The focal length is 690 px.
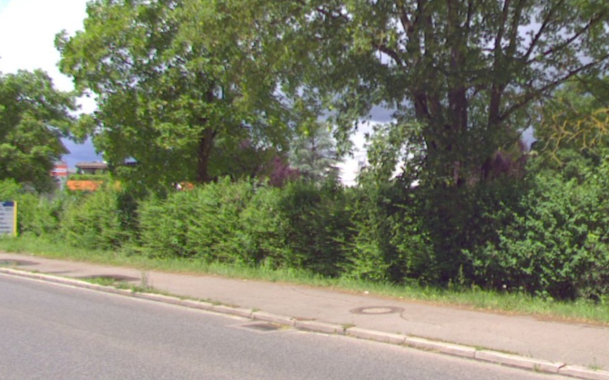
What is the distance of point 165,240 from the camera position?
19687mm

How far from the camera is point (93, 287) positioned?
14.4 metres

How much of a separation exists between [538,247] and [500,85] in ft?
13.8

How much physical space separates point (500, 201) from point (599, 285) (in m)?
2.28

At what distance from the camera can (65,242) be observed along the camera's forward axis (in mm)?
25690

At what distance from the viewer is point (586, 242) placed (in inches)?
393

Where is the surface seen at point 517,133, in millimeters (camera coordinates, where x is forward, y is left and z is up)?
(10717, -3405, 885)

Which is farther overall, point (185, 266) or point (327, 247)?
point (185, 266)

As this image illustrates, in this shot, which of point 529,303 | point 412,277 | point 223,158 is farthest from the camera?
point 223,158

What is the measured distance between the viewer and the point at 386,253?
13164 millimetres

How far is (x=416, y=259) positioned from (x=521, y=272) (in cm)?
210

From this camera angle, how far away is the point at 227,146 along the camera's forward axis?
81.5ft

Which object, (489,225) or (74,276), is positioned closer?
(489,225)

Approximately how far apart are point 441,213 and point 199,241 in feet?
26.3

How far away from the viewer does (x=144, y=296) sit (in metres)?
12.8

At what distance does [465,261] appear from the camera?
1182cm

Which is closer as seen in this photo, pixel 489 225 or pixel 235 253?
pixel 489 225

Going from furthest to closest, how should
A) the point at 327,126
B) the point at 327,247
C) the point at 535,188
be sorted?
the point at 327,247 → the point at 327,126 → the point at 535,188

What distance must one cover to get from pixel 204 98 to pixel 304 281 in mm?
9768

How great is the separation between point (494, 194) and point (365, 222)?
3.07 meters

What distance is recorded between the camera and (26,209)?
28238 mm

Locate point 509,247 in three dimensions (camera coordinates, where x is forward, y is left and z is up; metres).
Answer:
(11.08, -3.38, -0.93)

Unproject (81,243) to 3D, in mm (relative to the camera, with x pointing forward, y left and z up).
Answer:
(23278, 6864, -1640)
